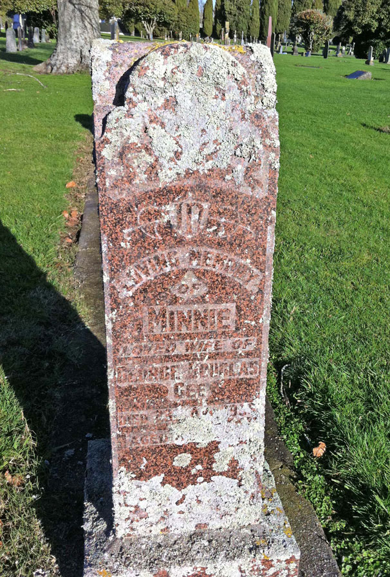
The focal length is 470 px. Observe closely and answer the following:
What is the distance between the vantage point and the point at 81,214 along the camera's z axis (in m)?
6.18

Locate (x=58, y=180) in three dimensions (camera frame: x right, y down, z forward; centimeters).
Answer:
(-204, -161, 703)

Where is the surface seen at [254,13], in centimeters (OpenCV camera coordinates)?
(638, -2955, 5044)

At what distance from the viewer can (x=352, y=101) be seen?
14.6 m

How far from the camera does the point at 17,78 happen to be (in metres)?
15.0

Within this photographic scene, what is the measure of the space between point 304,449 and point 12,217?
4369 millimetres

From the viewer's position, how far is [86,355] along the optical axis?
364 cm

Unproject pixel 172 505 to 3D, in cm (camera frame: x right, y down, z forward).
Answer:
(-10, 97, 211)

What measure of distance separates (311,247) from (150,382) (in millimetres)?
3760

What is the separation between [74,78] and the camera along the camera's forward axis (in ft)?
50.1

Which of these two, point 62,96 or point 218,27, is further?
point 218,27

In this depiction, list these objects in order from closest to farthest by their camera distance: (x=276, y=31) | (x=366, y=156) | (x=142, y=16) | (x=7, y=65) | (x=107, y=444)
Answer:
1. (x=107, y=444)
2. (x=366, y=156)
3. (x=7, y=65)
4. (x=142, y=16)
5. (x=276, y=31)

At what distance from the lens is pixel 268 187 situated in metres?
1.81

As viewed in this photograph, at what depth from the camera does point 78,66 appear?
15648 millimetres

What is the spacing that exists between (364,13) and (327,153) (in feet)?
120

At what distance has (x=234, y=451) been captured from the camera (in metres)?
2.12

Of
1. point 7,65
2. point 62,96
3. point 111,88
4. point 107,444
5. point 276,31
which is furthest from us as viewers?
point 276,31

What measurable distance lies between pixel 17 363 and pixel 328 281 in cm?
292

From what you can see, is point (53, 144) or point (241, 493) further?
point (53, 144)

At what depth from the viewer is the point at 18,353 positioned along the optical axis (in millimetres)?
3586

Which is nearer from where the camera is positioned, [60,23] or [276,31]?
[60,23]

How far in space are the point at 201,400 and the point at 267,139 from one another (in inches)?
43.8

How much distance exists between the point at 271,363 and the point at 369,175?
17.5 feet
